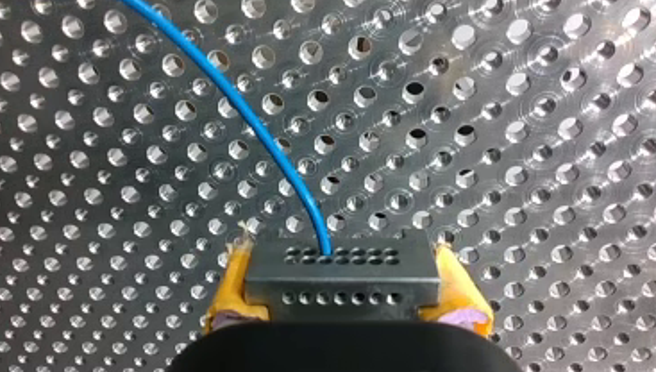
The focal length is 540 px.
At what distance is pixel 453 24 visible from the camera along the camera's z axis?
20.5 centimetres

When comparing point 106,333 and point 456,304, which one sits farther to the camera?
point 106,333

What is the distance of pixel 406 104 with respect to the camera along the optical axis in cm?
22.2

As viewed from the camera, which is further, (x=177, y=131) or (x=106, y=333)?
(x=106, y=333)

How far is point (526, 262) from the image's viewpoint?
247mm

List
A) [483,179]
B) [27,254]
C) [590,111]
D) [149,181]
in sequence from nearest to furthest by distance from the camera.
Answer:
[590,111], [483,179], [149,181], [27,254]

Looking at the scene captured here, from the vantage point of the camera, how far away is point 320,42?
216 mm

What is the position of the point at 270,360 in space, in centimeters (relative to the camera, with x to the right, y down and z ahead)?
(-0.8, 2.5, 7.8)

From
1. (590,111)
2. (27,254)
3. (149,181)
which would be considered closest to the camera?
(590,111)

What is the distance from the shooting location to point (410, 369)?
0.249 feet

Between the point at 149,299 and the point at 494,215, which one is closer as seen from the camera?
the point at 494,215

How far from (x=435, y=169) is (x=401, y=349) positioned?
161mm

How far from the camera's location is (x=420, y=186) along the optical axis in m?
0.24

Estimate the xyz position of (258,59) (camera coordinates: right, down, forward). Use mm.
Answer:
(-29, -52, 224)

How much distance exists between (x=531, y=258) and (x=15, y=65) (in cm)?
24.8

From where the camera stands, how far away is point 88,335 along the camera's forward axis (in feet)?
1.04

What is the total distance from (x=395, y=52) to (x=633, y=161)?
0.348ft

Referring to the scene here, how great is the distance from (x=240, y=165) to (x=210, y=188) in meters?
0.02

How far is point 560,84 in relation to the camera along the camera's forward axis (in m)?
0.21

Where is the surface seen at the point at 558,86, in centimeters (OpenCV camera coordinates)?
(8.9, -3.8, 20.9)

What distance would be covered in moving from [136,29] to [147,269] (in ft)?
0.41

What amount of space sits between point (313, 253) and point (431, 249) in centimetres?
2.7

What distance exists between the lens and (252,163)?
9.69 inches
